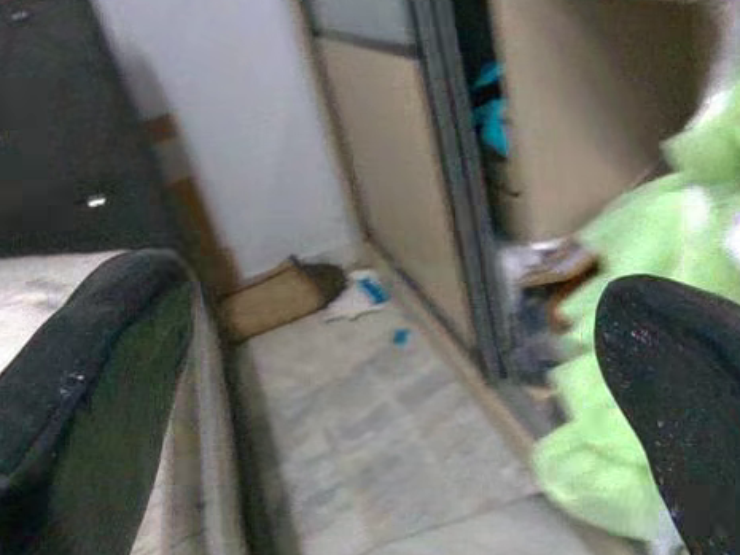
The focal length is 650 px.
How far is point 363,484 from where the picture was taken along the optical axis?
45.95 inches

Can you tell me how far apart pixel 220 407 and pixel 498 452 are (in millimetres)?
511

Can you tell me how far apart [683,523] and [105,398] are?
0.074 meters

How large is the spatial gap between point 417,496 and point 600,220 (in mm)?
593

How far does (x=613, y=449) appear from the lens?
0.766 m

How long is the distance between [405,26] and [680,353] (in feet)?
3.300

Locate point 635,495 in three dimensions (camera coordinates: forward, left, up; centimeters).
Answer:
(76.2, -30.7, -25.2)

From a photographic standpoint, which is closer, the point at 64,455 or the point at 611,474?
the point at 64,455

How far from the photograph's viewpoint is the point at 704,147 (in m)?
0.610

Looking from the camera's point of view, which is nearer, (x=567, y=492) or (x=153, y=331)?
(x=153, y=331)

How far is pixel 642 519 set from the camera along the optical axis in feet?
2.519

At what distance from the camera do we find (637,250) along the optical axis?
699 millimetres

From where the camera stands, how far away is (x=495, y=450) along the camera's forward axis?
3.798 ft

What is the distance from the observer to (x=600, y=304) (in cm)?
10.2

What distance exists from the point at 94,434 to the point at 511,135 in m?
0.995

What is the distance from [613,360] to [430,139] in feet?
3.179

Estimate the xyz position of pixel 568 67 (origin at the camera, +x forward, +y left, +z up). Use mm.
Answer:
(970, -300, 317)

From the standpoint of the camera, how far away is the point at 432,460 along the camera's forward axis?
117.6 centimetres

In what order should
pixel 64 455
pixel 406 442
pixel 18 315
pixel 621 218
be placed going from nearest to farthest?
pixel 64 455
pixel 621 218
pixel 18 315
pixel 406 442

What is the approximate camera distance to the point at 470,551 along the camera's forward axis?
994 millimetres

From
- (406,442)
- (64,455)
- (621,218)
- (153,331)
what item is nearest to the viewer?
(64,455)

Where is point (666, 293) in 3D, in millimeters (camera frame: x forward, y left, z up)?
(87, -39, -2)

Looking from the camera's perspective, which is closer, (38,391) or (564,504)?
(38,391)
